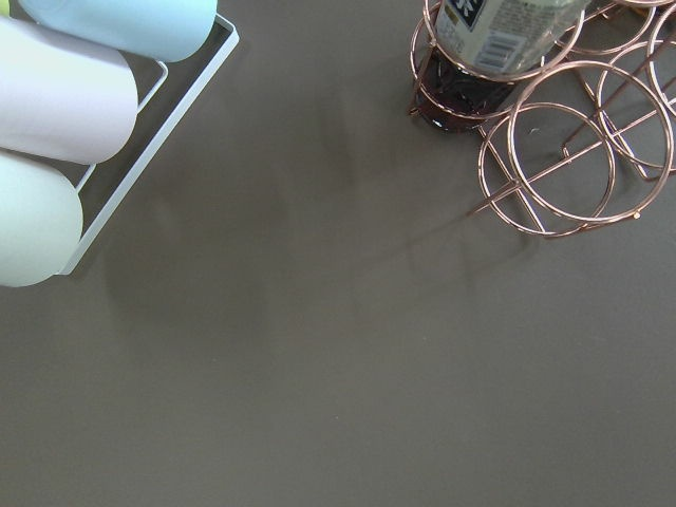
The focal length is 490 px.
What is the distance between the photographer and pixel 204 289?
0.370 meters

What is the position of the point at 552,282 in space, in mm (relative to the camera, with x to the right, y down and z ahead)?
(160, 20, 368)

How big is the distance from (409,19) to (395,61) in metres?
0.036

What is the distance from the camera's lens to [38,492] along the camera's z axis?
0.359m

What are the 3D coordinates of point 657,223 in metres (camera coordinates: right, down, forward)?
(0.242, -0.025, 0.371)

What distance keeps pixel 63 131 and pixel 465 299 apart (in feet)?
0.922

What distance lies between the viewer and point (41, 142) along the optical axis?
25.7cm

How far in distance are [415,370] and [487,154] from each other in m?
0.172

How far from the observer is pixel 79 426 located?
0.362m

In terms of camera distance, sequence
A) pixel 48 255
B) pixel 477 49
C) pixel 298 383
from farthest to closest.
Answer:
pixel 298 383 → pixel 48 255 → pixel 477 49

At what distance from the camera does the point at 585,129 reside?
378mm

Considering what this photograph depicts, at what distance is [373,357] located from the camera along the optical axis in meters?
0.365

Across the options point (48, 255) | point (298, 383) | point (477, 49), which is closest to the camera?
point (477, 49)

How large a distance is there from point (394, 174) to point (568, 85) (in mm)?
153

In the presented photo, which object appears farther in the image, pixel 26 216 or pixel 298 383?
pixel 298 383

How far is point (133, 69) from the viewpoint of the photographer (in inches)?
15.00

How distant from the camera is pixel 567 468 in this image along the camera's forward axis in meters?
0.356

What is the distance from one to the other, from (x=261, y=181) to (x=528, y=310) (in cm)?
22.3

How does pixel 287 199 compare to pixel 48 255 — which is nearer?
pixel 48 255

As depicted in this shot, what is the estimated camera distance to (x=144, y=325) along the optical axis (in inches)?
14.50

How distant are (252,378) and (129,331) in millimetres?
100

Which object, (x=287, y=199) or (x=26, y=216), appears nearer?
(x=26, y=216)

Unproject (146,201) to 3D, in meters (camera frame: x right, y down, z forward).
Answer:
(-0.147, -0.042, 0.376)
